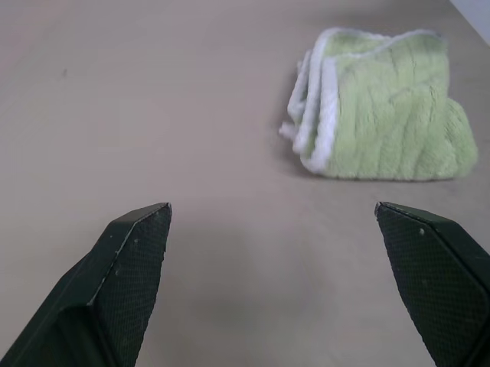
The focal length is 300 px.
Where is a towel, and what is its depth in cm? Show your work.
Location: (383, 106)
Endpoints: (288, 102), (461, 106)
Size in pixels = sqrt((461 - 288)^2 + (106 - 102)^2) = 173 px
Physical size: about 11.8 cm
Distance = focal length * physical size / size in pixels = 300 * 11.8 / 173 = 20.5 cm
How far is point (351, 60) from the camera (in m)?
0.23
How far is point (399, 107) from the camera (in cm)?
18.7
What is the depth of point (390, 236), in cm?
9.5
